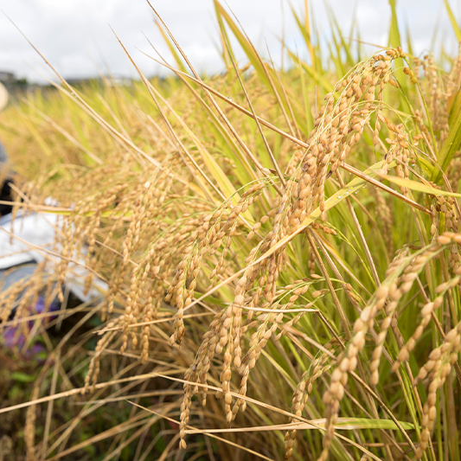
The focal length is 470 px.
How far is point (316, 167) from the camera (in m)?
0.344
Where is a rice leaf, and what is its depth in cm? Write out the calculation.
Location: (318, 423)
Edges: (187, 432), (412, 423)
Size in pixels = √((412 - 187)² + (432 - 423)²) = 225 px
Real size ≈ 18.7 cm
Depth = focal length · real size / size in pixels = 470 · 18.7 / 225 = 39.1 cm
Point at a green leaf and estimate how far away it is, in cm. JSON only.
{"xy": [423, 187], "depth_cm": 35.4}
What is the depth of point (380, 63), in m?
0.374
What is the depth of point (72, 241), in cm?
51.1
